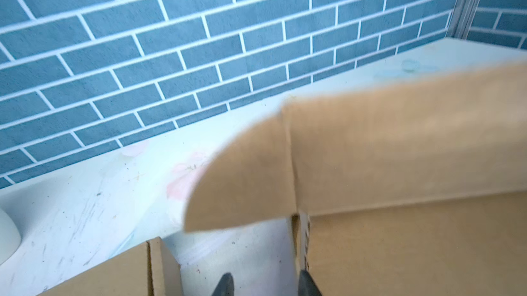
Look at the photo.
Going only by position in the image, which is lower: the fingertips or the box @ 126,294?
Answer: the box @ 126,294
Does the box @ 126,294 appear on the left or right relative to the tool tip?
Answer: left
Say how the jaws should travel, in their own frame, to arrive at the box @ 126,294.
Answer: 10.2 centimetres left, 7.2 centimetres down, 4.1 centimetres forward
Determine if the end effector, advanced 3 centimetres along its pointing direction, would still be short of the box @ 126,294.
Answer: yep
